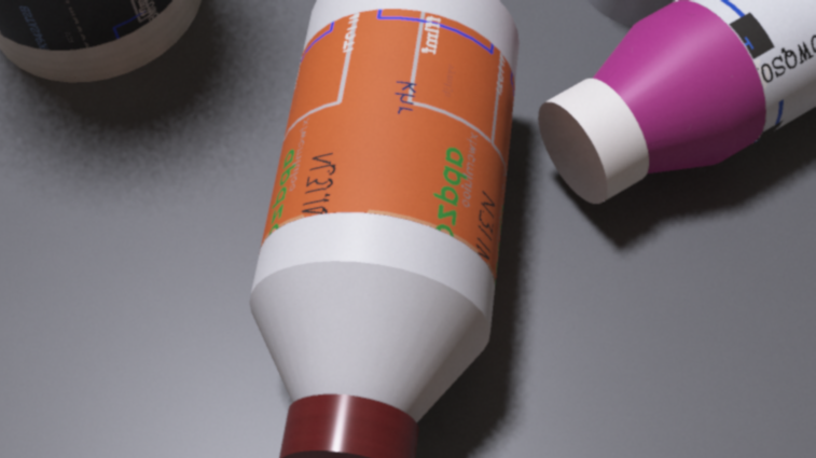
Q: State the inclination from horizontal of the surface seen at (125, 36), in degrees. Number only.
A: 89
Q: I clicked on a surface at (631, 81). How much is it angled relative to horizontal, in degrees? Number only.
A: 22
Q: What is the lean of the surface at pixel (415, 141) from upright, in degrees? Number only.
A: 75
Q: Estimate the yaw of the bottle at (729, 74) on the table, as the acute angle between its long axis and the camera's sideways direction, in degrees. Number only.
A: 32
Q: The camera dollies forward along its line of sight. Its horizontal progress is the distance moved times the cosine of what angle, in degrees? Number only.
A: 58
